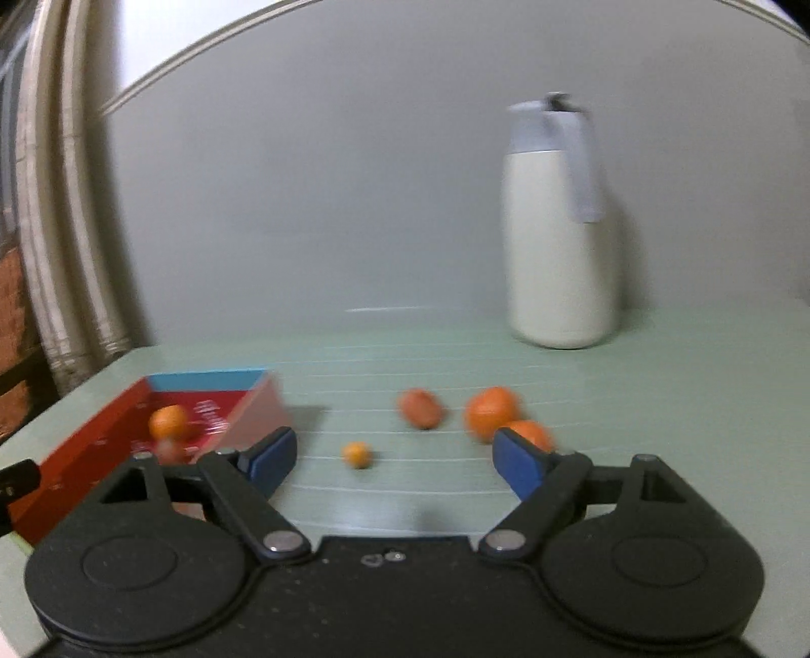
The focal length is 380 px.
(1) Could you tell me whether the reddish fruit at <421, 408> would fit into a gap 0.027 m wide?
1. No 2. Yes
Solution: 1
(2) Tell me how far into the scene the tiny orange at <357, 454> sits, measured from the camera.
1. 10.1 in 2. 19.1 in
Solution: 1
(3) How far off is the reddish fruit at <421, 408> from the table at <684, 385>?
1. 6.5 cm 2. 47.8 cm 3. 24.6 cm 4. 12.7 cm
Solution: 3
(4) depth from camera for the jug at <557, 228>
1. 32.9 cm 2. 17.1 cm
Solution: 1
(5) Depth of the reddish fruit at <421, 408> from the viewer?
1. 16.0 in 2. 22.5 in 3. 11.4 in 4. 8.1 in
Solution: 3
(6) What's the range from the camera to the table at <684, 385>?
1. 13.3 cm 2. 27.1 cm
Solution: 2
